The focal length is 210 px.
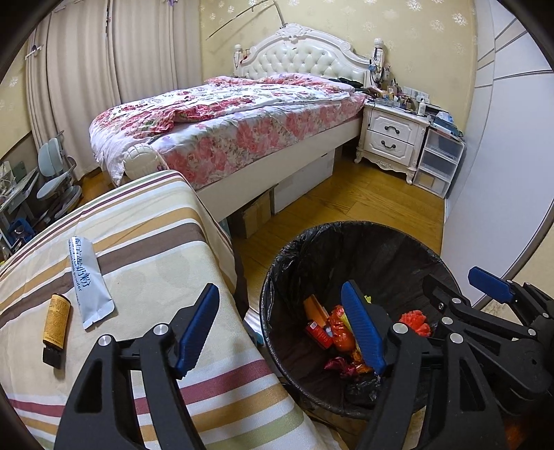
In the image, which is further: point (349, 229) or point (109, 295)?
point (349, 229)

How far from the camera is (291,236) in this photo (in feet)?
3.541

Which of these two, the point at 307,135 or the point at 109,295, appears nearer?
the point at 109,295

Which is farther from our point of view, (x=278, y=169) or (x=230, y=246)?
(x=278, y=169)

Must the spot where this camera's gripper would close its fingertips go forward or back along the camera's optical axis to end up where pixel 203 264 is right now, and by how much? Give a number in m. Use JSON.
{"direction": "forward", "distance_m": 0.041}

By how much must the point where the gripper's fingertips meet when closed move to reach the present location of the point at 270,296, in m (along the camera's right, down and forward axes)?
(-0.010, 0.035, 0.094)

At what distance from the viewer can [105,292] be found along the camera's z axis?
129 millimetres

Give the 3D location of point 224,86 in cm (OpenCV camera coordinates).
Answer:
(-56.7, -149.6, 173.2)

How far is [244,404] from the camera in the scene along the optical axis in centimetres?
9.5

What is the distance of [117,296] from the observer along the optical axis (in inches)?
5.46

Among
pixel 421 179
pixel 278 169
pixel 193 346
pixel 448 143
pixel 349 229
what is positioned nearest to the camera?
pixel 193 346

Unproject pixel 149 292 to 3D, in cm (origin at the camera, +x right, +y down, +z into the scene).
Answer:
(-10.7, 4.9, 14.6)

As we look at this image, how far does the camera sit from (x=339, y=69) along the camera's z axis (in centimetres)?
152.4

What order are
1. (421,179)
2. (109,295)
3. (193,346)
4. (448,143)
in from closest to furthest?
(193,346), (109,295), (448,143), (421,179)

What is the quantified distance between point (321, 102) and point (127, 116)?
116.8 centimetres

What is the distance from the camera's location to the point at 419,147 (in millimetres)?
1258

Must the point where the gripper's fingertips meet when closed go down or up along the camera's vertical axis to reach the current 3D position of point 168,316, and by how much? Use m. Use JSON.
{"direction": "down", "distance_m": 0.027}

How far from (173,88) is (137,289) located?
10.224 ft

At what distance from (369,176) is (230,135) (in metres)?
1.269

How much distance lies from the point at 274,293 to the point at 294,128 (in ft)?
2.772

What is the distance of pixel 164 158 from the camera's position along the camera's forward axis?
492 millimetres

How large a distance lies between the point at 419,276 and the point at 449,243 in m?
0.905

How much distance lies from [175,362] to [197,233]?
0.155 m

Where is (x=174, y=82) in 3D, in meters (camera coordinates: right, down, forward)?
(-1.432, -2.041, 2.078)

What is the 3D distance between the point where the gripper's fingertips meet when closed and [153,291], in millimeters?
105

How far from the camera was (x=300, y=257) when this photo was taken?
0.923 ft

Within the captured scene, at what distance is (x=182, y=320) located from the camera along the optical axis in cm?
8.2
